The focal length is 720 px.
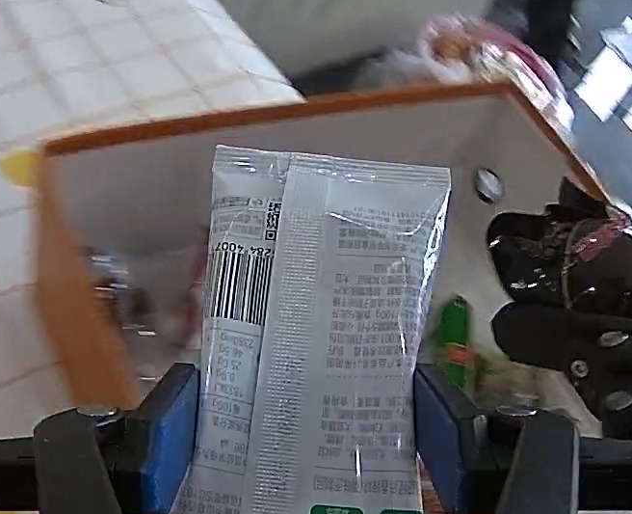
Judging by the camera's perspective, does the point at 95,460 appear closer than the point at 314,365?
Yes

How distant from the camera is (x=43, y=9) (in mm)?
498

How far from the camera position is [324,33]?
0.893m

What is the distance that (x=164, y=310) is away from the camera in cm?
36.2

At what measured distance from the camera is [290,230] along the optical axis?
15.9 centimetres

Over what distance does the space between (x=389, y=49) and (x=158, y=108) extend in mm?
589

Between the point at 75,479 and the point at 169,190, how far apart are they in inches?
10.79

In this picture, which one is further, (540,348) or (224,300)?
(540,348)

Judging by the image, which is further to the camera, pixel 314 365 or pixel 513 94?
pixel 513 94

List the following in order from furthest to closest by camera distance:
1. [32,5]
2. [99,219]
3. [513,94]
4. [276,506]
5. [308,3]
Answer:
[308,3] → [32,5] → [513,94] → [99,219] → [276,506]

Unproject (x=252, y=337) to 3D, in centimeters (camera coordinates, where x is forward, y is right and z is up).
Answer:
(15.0, -1.3, -1.7)

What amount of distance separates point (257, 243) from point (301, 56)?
2.564 ft

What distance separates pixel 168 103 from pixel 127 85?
32 mm

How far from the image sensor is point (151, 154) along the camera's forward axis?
31.8 centimetres

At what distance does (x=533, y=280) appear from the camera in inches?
7.80

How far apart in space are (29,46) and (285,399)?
1.382 ft

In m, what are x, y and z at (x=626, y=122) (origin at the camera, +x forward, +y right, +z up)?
(1.893, 0.887, 0.372)

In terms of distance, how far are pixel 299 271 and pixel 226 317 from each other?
0.060ft

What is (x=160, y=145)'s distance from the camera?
31.6cm

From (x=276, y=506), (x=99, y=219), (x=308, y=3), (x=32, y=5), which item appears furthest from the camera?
(x=308, y=3)

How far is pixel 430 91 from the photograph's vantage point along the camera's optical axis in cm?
39.2

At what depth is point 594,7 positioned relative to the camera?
1.837 m

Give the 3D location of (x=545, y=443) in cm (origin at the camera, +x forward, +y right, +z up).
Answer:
(9.5, 3.2, -2.6)
